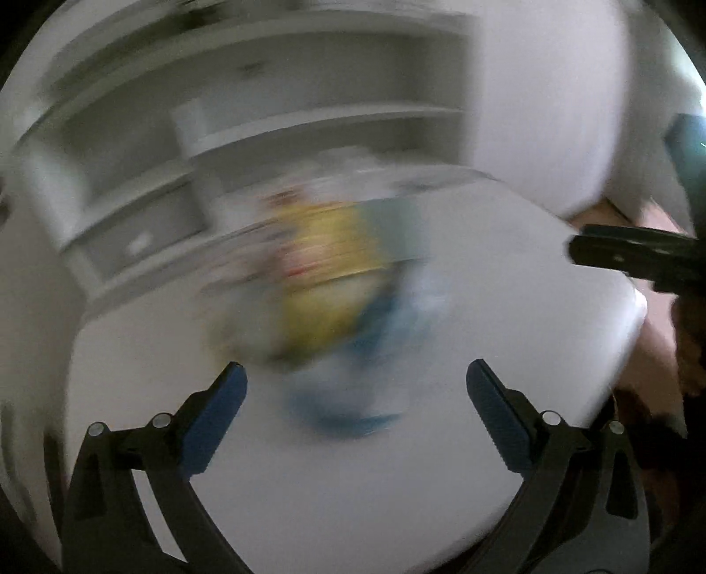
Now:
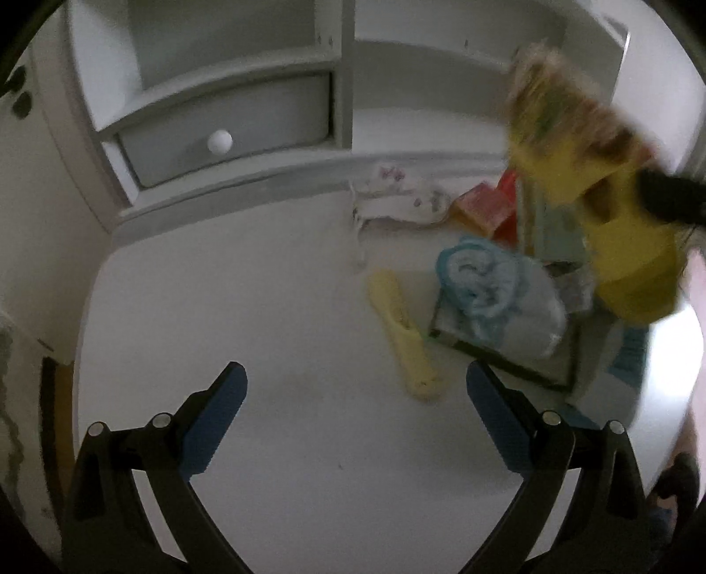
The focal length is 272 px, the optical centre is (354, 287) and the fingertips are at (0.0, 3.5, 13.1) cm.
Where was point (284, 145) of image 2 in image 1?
[177, 239]
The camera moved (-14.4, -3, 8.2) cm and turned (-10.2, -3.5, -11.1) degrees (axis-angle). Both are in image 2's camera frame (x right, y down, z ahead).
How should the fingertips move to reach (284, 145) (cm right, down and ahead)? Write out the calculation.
Same point in image 1: (177, 239)
Lens distortion: too large to triangulate
Depth by eye ≈ 25.3 cm
Right of the camera ≈ -7.4 cm
Down from the camera ≈ -15.0 cm
Offset = (right, down, depth) - fingertips = (-7.4, -15.0, 25.3) - (0.0, 3.5, 13.1) = (-7.4, -18.5, 12.2) cm
Is that point where the fingertips would close? no
